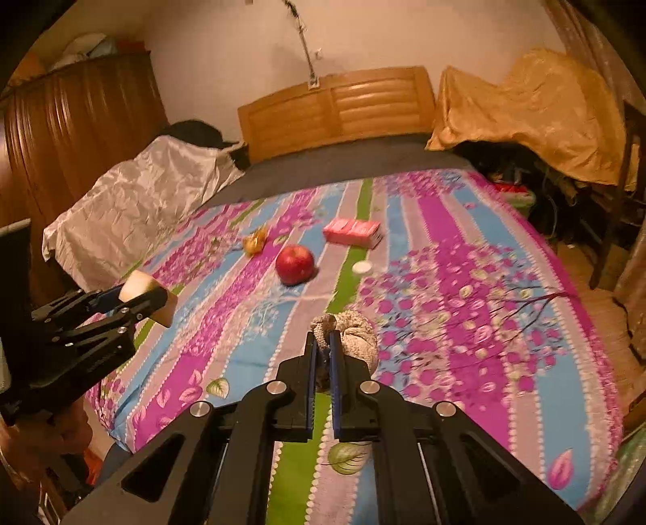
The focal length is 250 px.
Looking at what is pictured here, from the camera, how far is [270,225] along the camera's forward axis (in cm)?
76.8

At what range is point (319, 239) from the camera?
625mm

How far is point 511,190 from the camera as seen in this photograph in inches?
36.25

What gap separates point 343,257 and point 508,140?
1039 mm

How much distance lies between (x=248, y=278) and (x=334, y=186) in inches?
22.11

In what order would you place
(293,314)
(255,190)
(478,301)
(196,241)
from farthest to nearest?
(255,190)
(196,241)
(293,314)
(478,301)

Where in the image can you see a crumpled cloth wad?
[355, 335]

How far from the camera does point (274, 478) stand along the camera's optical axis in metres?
0.203

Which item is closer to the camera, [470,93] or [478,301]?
[478,301]

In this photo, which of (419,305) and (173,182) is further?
(173,182)

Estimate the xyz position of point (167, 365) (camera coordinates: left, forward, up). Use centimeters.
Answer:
(29.1, 37.9, -16.9)

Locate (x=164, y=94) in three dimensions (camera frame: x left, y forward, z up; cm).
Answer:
(157.4, 158.5, 180.6)

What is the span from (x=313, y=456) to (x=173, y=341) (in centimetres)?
37.0

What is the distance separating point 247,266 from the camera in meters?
0.598

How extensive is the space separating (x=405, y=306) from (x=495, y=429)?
0.230 m

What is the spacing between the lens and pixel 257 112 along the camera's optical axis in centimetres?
165.5

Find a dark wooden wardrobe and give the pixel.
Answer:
(77,129)

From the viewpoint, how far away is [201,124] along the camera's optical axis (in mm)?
1746

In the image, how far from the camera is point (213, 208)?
1.184 meters
